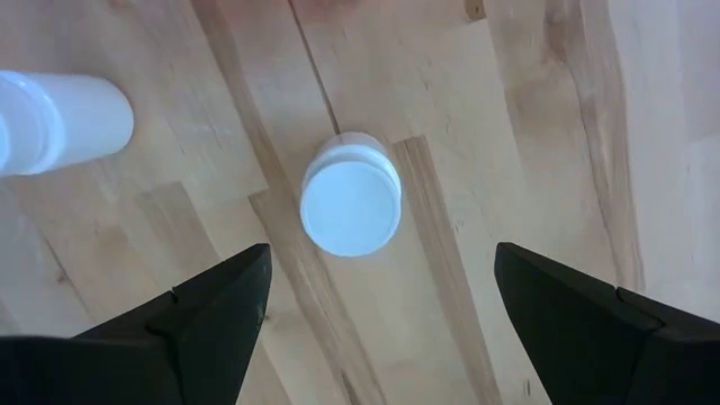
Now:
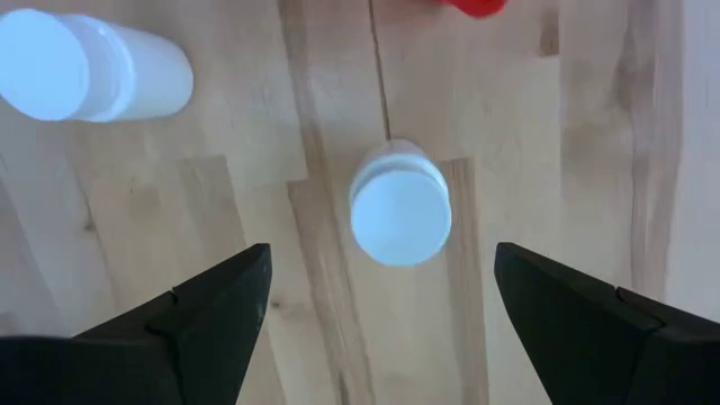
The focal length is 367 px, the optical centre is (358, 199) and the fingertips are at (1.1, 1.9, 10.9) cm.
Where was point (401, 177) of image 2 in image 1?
[340, 168]
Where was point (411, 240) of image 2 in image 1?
[364, 228]
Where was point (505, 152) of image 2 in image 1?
[454, 123]
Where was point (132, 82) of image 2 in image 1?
[61, 129]
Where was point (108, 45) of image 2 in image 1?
[27, 97]
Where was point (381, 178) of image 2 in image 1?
[322, 173]
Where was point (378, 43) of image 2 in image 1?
[307, 40]
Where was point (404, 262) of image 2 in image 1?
[363, 251]
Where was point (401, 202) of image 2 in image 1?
[346, 193]
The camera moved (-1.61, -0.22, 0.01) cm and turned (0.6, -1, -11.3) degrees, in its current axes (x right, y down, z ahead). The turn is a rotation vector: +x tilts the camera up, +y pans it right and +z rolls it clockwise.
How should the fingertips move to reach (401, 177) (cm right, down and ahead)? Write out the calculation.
Same point in image 1: (340, 168)
Lens distortion: small
Corrected for the turn = (340, 168) rotated by (-0.6, 1, 11.3) degrees = (352, 170)
Disparity in x = 352 - 401 = -49 px
Pixels from centre = 352 - 358 = -6 px
Depth = (focal length * move right - pixels from centre * move ahead) / disparity = (367 * (-1.61) - (-6) * 0.01) / (-49) = (-590.87 - (-0.06)) / (-49) = -590.81 / (-49) = 12.1 cm
Right of the camera = (x - centre x) * depth / focal length = (401 - 358) * 12.1 / 367 = 1.4 cm
Down from the camera = (y - centre y) * depth / focal length = (177 - 199) * 12.1 / 367 = -0.7 cm
From the fingertips = (right, down, depth) - fingertips = (1.4, -0.7, 12.1) - (1.1, 1.9, 10.9) = (0.3, -2.6, 1.2) cm
Between the fingers? no
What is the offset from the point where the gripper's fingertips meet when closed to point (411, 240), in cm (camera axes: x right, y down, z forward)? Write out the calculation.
Same point in image 1: (364, 228)
Lens distortion: small
Corrected for the turn = (364, 228) rotated by (-0.6, 1, 11.3) degrees = (364, 233)
Disparity in x = 364 - 411 = -47 px
Pixels from centre = 364 - 358 = 6 px
Depth = (focal length * move right - pixels from centre * move ahead) / disparity = (367 * (-1.61) - 6 * 0.01) / (-47) = (-590.87 - 0.06) / (-47) = -590.93 / (-47) = 12.6 cm
Right of the camera = (x - centre x) * depth / focal length = (411 - 358) * 12.6 / 367 = 1.8 cm
Down from the camera = (y - centre y) * depth / focal length = (240 - 199) * 12.6 / 367 = 1.4 cm
From the fingertips = (right, down, depth) - fingertips = (1.8, 1.4, 12.6) - (1.1, 1.9, 10.9) = (0.7, -0.5, 1.7) cm
Between the fingers? no
